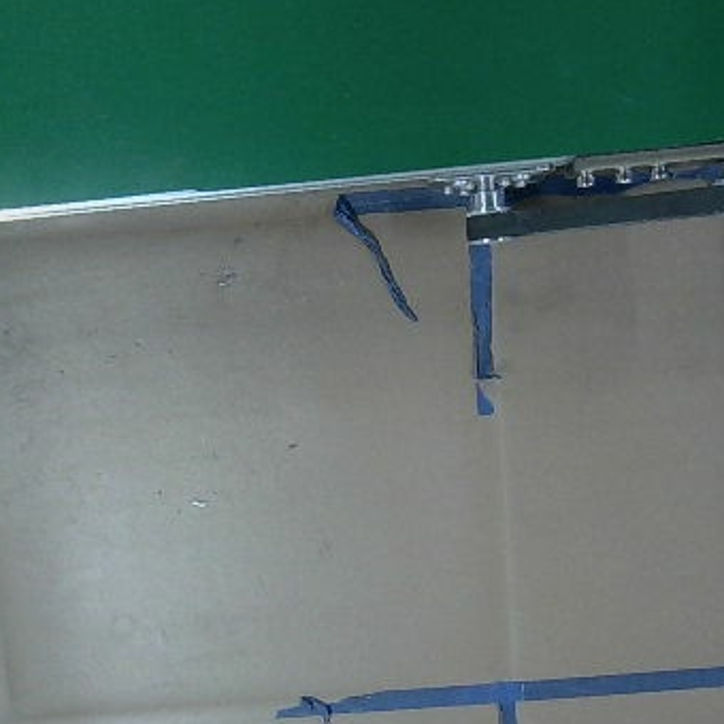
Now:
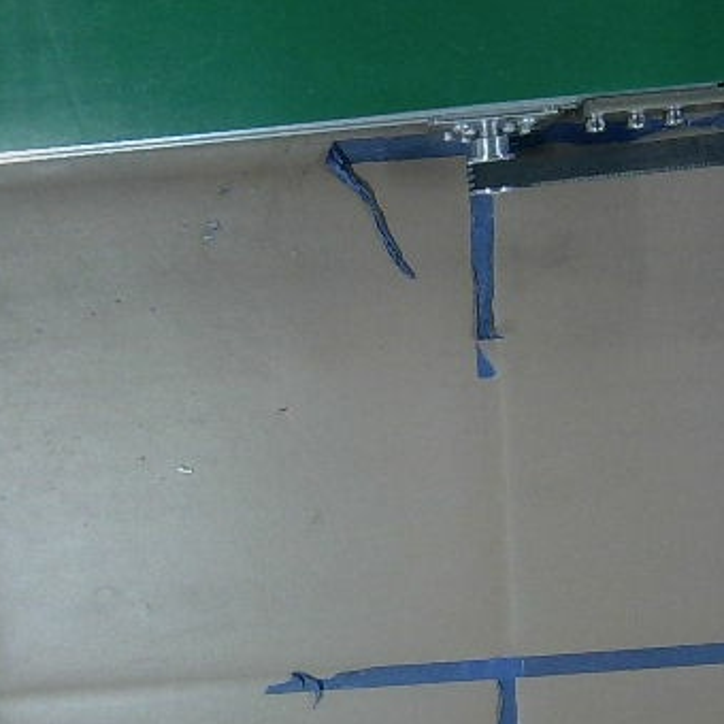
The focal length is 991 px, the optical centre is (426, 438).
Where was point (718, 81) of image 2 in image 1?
[700, 140]
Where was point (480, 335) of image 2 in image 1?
[479, 374]
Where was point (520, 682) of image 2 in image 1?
[520, 706]
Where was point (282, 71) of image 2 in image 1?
[293, 133]
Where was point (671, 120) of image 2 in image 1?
[656, 175]
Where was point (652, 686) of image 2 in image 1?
[647, 709]
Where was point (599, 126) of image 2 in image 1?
[589, 182]
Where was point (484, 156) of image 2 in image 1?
[482, 208]
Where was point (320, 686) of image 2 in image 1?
[328, 710]
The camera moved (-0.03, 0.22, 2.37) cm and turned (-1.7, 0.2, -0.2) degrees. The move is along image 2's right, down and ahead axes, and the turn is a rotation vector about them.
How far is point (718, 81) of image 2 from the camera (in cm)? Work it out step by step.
Match in image 1: (700, 140)
Lens distortion: small
With the camera's turn undone = (700, 140) rotated by (1.7, -0.2, 0.2) degrees = (700, 109)
Shift in y = 109 - 81 = 28 px
Pixels from centre = 109 - 438 = -329 px
Depth = (focal length × move down - pixels from centre × move ahead) / shift = (991 × 0.22 - (-329) × 2.37) / 28 = (218.02 - (-779.73)) / 28 = 997.75 / 28 = 35.6 cm
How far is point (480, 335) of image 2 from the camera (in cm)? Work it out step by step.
Match in image 1: (479, 374)
Lens distortion: small
With the camera's turn undone = (479, 374) rotated by (1.7, -0.2, 0.2) degrees = (476, 345)
Shift in y = 345 - 335 = 10 px
Pixels from centre = 345 - 438 = -93 px
Depth = (focal length × move down - pixels from centre × move ahead) / shift = (991 × 0.22 - (-93) × 2.37) / 10 = (218.02 - (-220.41)) / 10 = 438.43 / 10 = 43.8 cm
